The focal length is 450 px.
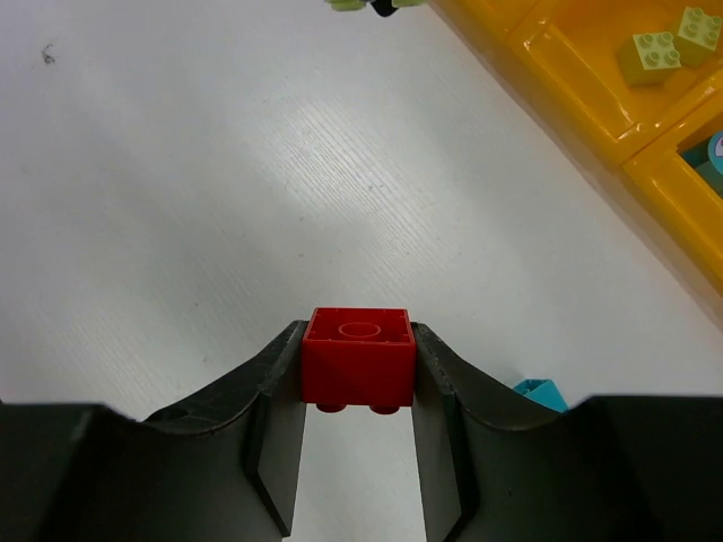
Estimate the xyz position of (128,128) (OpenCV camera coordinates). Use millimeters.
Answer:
(-159, -98, 307)

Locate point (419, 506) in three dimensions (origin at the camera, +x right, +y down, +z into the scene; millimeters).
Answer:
(37, 141, 262)

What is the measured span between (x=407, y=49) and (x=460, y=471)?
339 mm

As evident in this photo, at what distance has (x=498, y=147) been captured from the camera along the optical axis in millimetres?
325

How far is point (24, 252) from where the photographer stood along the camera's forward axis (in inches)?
11.05

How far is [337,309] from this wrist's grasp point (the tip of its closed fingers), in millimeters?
10

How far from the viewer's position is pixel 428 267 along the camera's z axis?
299mm

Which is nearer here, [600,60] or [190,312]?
[190,312]

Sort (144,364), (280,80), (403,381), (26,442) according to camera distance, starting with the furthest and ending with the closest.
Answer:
(280,80) → (144,364) → (403,381) → (26,442)

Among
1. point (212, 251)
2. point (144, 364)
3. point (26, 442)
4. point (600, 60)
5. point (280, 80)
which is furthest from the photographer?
point (600, 60)

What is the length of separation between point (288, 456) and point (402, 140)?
25.9 centimetres

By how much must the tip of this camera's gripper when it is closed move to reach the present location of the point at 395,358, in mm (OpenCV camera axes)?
(10, 4, -27)

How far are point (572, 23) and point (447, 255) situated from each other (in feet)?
0.71

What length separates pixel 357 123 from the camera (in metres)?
0.32

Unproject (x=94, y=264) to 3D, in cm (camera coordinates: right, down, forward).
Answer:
(-16.8, -0.3, 28.2)

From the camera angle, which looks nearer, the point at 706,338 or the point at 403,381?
the point at 403,381

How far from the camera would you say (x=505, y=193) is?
316mm

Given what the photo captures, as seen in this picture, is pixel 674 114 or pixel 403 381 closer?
pixel 403 381

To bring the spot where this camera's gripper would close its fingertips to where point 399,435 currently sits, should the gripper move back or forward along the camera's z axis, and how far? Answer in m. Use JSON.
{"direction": "forward", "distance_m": 0.122}

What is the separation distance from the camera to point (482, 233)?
0.31 m

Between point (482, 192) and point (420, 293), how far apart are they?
8.7 centimetres

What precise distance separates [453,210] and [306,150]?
0.11m

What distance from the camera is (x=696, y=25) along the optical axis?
339 mm

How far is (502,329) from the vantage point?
0.958 ft

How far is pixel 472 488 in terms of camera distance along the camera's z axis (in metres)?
0.06

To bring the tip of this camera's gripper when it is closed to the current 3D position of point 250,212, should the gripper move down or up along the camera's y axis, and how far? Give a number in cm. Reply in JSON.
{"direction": "up", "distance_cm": 5.9}
